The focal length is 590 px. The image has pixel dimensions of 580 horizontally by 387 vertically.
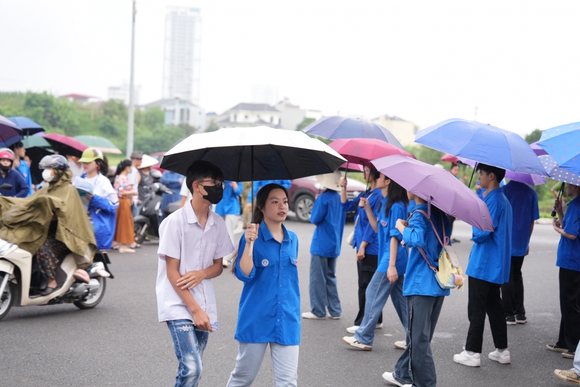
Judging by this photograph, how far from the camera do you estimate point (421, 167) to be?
467cm

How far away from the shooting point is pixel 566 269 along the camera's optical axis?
623cm

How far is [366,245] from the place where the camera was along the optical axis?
658 cm

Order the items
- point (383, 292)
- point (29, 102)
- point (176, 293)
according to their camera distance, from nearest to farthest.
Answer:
point (176, 293) → point (383, 292) → point (29, 102)

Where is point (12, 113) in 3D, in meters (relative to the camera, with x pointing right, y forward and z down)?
(-16.97, 35.81, -4.87)

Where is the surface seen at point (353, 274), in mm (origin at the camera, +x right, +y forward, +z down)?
(1126, 10328, 1433)

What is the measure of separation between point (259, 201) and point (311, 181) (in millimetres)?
14770

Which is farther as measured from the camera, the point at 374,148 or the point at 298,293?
the point at 374,148

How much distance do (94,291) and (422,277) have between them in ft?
14.7

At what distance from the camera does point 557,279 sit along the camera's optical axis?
1053 centimetres

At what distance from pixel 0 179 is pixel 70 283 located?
267 centimetres

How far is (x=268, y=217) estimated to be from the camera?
3742 millimetres

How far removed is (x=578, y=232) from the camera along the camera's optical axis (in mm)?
6160

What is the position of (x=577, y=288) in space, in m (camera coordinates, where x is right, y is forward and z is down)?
(3.01, 6.14, 0.99)

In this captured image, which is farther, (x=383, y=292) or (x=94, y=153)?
(x=94, y=153)

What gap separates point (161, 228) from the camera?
3.53 meters

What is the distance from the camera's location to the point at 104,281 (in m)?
7.50

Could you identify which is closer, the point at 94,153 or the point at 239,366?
the point at 239,366

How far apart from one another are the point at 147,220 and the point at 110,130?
40.4 meters

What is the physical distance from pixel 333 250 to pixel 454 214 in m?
2.93

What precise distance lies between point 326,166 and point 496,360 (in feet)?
10.6

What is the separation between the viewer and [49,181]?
6.82m

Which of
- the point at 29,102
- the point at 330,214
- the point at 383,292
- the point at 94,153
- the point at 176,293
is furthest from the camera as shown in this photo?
the point at 29,102
